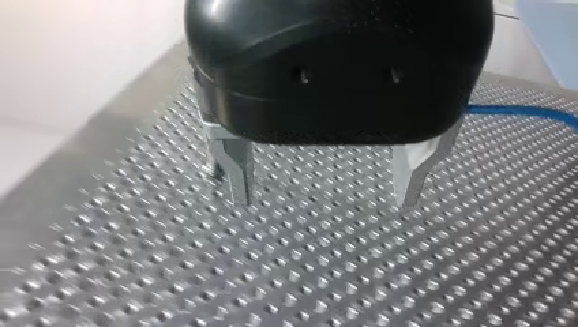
[request] How far off is the spot at pixel (307,153) from whoever took this picture, in mm?
[reply] About 418 mm.
[request] Based on this photo, what's the distance between the spot at pixel (329,304) and the spot at pixel (151,57), in mm?
[reply] About 426 mm.
[request] Taking 270 mm as the threshold, is the spot at pixel (475,93) beyond it from the camera? (yes/no)
[reply] Yes.
[request] Calculate the distance from the spot at pixel (158,304) to the spot at pixel (12,79). (Unit: mm)
[reply] About 345 mm.
[request] What's the camera depth reading for the spot at pixel (12,79), in mm?
[reply] About 443 mm.
[request] Which is more close to camera, the spot at pixel (66,214) or the spot at pixel (158,304)?
[reply] The spot at pixel (158,304).
[request] For this photo, is the spot at pixel (329,304) or the spot at pixel (151,57) closer to the camera?
[reply] The spot at pixel (329,304).
